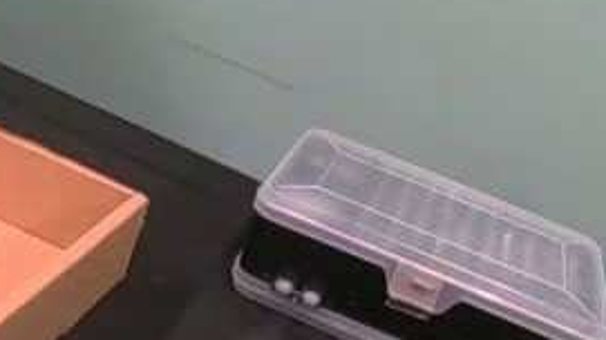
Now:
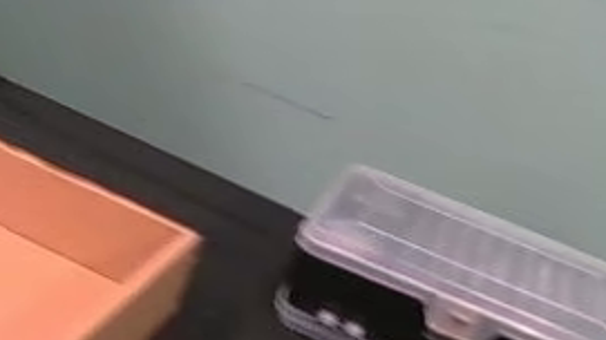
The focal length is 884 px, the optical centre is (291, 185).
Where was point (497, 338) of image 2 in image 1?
[460, 305]
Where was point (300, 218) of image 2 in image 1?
[255, 182]
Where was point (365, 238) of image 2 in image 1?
[323, 203]
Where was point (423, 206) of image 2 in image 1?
[383, 171]
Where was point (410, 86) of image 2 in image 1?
[368, 53]
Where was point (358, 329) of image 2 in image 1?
[315, 297]
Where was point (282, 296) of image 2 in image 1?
[236, 262]
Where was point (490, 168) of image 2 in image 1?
[449, 138]
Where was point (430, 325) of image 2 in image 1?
[391, 292]
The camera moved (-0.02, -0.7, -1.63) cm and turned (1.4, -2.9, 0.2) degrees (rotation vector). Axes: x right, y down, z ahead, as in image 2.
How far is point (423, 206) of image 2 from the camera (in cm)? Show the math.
In image 1: (383, 171)
Lens distortion: small
Corrected for the turn = (383, 171) rotated by (-1.4, 2.9, -0.2) degrees = (428, 192)
Disparity in y = 192 - 206 = -14 px
Pixels from centre = 192 - 185 = 7 px
Depth = (focal length * move down - pixels from centre * move ahead) / disparity = (884 * (-0.7) - 7 * (-1.63)) / (-14) = (-618.8 - (-11.41)) / (-14) = -607.39 / (-14) = 43.4 cm
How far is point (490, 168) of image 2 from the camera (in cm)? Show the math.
In image 1: (449, 138)
Lens distortion: small
Corrected for the turn = (449, 138) rotated by (-1.4, 2.9, -0.2) degrees = (495, 159)
Disparity in y = 159 - 168 = -9 px, too small to triangulate
Estimated depth: about 72.0 cm
